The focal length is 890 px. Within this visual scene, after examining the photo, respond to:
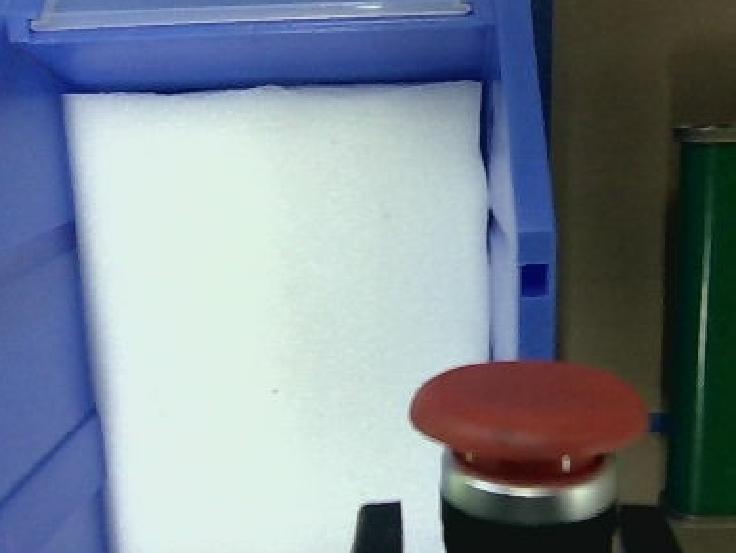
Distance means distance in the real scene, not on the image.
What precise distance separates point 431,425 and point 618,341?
283mm

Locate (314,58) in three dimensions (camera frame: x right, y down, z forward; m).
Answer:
(-0.021, -0.084, 0.344)

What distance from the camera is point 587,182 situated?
391 millimetres

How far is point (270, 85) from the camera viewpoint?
0.362 m

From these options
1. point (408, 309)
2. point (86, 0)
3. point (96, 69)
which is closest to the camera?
point (86, 0)

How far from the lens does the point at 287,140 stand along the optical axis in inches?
14.42

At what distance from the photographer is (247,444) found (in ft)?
1.312

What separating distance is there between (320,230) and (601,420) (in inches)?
9.67

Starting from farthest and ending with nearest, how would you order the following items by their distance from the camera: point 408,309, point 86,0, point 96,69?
1. point 408,309
2. point 96,69
3. point 86,0

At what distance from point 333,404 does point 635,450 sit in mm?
146

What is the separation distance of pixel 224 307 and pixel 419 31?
14.5cm

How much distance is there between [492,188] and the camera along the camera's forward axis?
0.343 meters

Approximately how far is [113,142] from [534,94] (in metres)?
0.180

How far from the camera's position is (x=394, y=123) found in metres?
0.361

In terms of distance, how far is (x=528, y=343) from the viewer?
269 millimetres

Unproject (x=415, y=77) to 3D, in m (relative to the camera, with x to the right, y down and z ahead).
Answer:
(0.019, -0.081, 0.357)

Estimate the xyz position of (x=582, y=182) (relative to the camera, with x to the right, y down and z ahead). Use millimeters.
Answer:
(96, -42, 391)

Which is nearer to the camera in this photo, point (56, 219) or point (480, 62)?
point (480, 62)

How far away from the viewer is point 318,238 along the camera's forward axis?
1.230ft

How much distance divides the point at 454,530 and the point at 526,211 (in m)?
0.138

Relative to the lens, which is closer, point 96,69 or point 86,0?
point 86,0

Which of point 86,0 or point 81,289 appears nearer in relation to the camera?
point 86,0

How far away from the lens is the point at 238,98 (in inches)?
14.32
